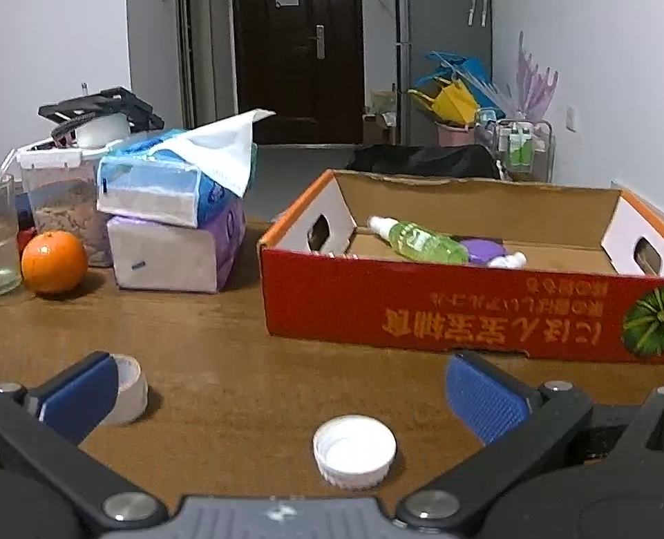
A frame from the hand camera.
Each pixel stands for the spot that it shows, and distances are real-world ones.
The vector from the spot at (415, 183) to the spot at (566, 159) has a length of 60.2 in.
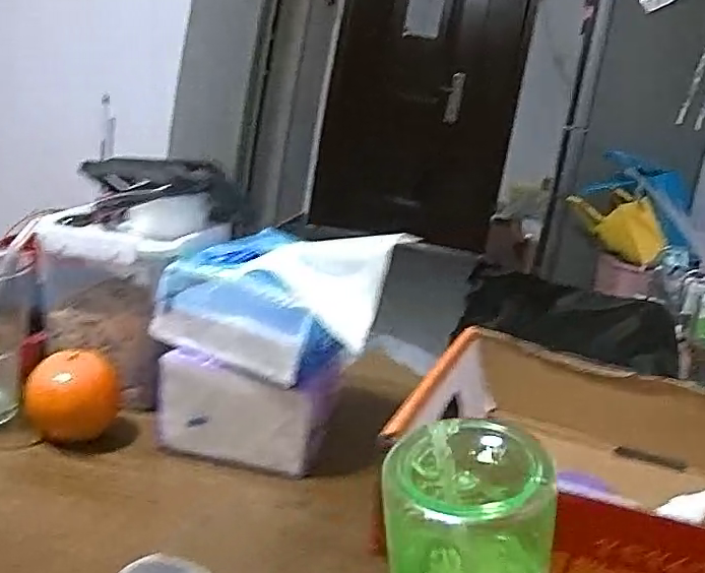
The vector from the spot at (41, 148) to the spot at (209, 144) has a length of 28.7 in.
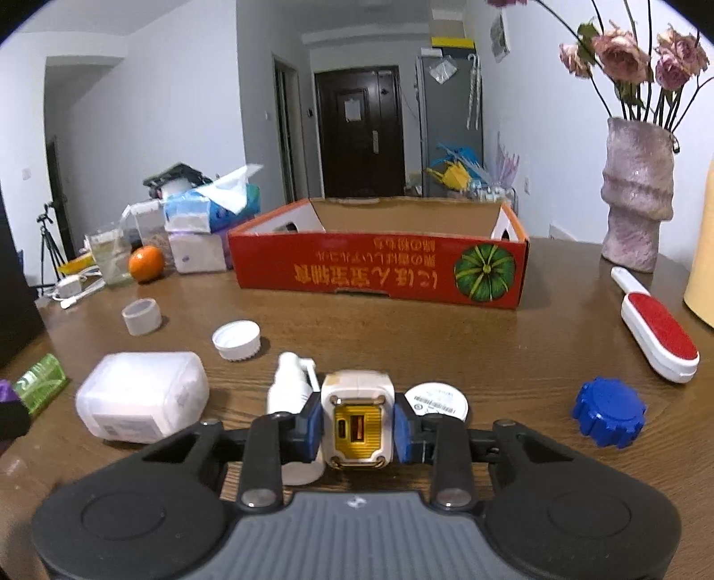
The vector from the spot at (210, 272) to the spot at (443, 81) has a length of 112.9 in.
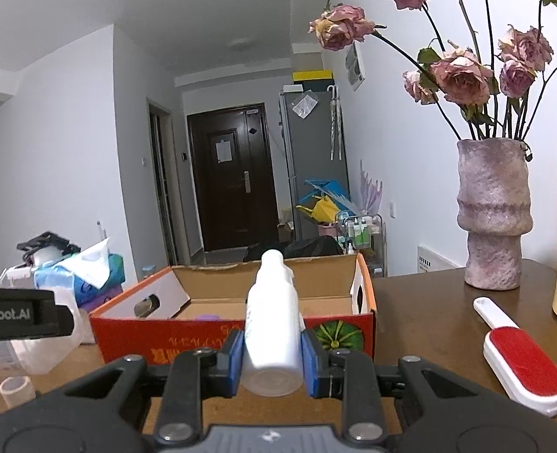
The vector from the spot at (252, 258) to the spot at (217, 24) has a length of 111.6 in.
